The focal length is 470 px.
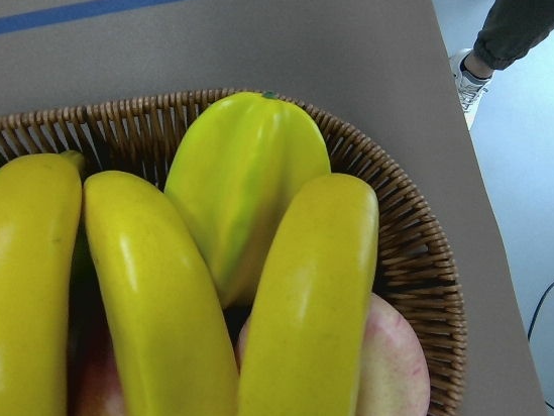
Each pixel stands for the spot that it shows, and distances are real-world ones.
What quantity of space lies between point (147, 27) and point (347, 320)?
0.214m

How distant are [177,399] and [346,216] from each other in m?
0.085

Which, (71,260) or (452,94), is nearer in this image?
(71,260)

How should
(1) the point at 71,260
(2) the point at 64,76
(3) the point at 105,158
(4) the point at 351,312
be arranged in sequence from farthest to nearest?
(2) the point at 64,76 → (3) the point at 105,158 → (1) the point at 71,260 → (4) the point at 351,312

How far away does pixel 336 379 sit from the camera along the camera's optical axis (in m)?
0.148

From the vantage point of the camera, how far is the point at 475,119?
1237 mm

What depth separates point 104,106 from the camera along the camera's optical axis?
0.732ft

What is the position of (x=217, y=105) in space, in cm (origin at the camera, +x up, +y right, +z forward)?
(4.3, -2.5, 19.4)

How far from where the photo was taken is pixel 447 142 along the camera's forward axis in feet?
0.905

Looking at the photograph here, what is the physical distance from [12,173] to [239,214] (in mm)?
88

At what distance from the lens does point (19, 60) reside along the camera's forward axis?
0.882 ft

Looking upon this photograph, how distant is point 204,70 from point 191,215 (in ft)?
0.394

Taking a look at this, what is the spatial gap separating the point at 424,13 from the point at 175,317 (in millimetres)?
236

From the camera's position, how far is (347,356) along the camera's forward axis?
0.151 metres

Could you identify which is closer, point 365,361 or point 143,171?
point 365,361

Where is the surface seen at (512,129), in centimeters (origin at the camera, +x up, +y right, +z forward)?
(20.7, 62.1, 123.9)

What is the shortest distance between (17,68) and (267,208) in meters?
0.187

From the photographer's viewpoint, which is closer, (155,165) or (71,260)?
(71,260)

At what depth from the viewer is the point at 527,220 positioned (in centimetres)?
121.6

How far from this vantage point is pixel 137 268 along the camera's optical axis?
0.165 meters

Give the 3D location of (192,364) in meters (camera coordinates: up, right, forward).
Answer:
(-0.054, -0.029, 0.160)

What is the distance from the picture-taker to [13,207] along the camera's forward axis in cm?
16.5

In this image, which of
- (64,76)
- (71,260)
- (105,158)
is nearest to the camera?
(71,260)
